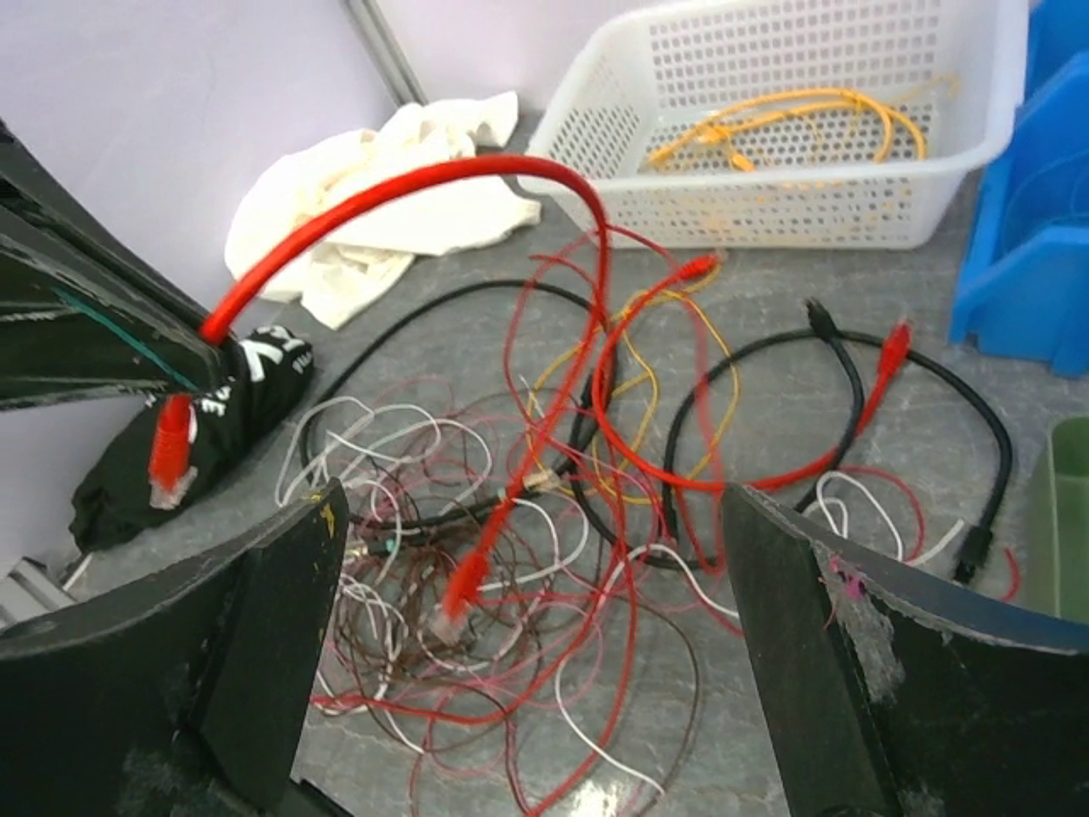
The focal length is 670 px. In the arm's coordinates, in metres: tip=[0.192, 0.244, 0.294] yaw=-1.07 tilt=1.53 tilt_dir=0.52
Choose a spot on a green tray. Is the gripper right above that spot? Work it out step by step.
Green tray: at (1057, 577)
Where the gripper would land: (726, 749)
Gap right in the image: about 0.164 m
Gap up in the image: about 0.046 m
Image right, in the arm's axes = (cos(yaw), sin(yaw)) = (cos(-1.07), sin(-1.07)) = (0.480, -0.877)
Image up, in the arm's axes = (-sin(yaw), cos(yaw)) = (0.877, 0.480)
Move = gap right * image right + gap up * image up = 0.164 * (0.480, -0.877) + 0.046 * (0.877, 0.480) = (0.119, -0.122) m
New position = tip + move = (0.192, 0.244) + (0.119, -0.122) = (0.311, 0.122) m
Length of the move = sqrt(0.119^2 + (-0.122)^2) = 0.170 m
Lined up (within 0.02 m)? 0.170 >= 0.02, so no
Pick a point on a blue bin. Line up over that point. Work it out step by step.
Blue bin: at (1023, 290)
Where the gripper would land: (726, 749)
Gap right in the image: about 0.211 m
Gap up in the image: about 0.202 m
Image right, in the arm's axes = (cos(yaw), sin(yaw)) = (cos(-1.07), sin(-1.07)) = (0.480, -0.877)
Image up, in the arm's axes = (-sin(yaw), cos(yaw)) = (0.877, 0.480)
Move = gap right * image right + gap up * image up = 0.211 * (0.480, -0.877) + 0.202 * (0.877, 0.480) = (0.278, -0.088) m
New position = tip + move = (0.192, 0.244) + (0.278, -0.088) = (0.470, 0.156) m
Length of the move = sqrt(0.278^2 + (-0.088)^2) = 0.292 m
Lined up before moving (within 0.02 m)? 0.292 >= 0.02, so no
